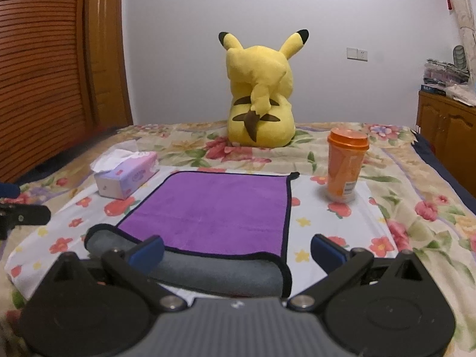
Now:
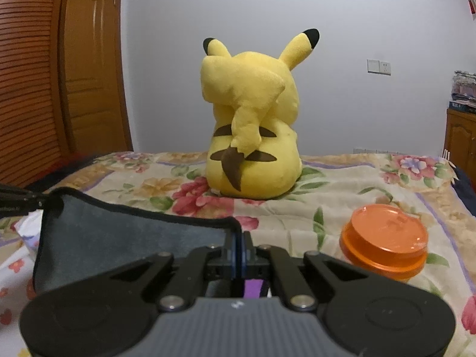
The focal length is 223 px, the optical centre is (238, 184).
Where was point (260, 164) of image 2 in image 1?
[269, 123]
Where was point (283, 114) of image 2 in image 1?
[283, 90]
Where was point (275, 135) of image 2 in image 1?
[278, 104]
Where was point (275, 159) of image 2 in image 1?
[279, 120]
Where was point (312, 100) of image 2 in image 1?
[298, 81]
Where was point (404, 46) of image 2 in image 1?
[381, 36]
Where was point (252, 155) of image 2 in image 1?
[264, 117]
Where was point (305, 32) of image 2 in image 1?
[298, 32]
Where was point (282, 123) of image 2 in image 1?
[282, 96]
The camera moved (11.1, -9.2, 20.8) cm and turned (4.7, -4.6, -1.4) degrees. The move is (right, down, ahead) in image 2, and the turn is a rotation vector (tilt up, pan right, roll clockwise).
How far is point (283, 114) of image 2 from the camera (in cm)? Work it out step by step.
Same point in image 1: (283, 90)
Lens distortion: too large to triangulate
Depth by eye: about 51.6 cm
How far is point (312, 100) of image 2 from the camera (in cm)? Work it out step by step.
Same point in image 1: (298, 81)
Lens distortion: too large to triangulate
Depth by eye: about 131.7 cm
